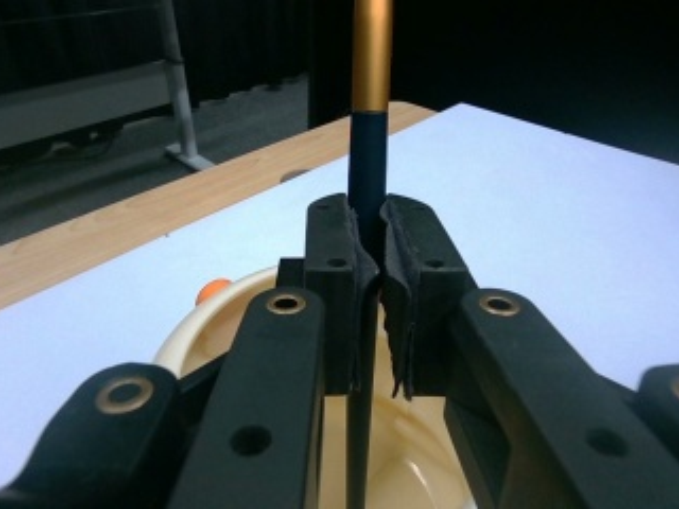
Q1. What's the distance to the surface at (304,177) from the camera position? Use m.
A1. 0.400 m

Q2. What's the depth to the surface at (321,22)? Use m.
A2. 1.317 m

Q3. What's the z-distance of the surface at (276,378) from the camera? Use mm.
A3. 61 mm

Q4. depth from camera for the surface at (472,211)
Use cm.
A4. 36.6 cm

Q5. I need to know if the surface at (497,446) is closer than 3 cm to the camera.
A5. no

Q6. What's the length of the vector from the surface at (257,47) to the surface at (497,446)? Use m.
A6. 2.896 m

